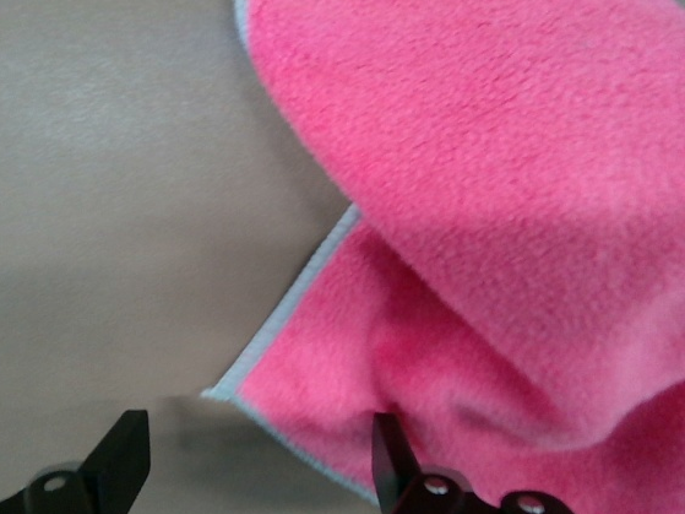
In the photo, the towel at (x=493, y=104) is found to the right of the gripper.
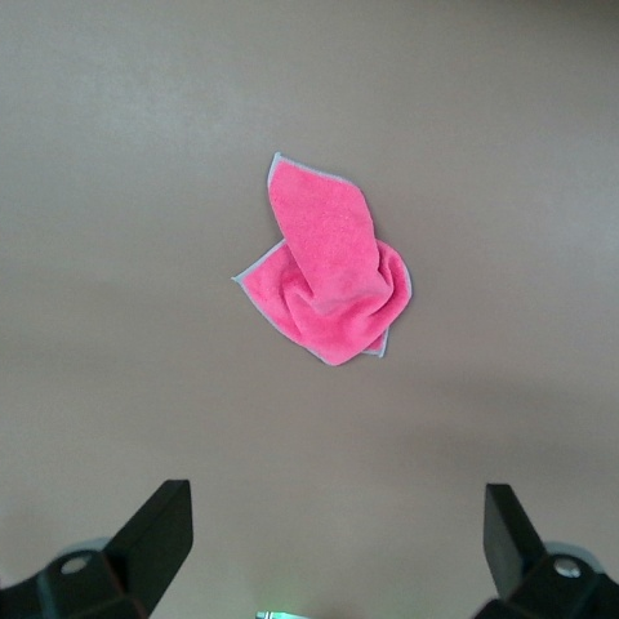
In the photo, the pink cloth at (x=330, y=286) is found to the left of the gripper.
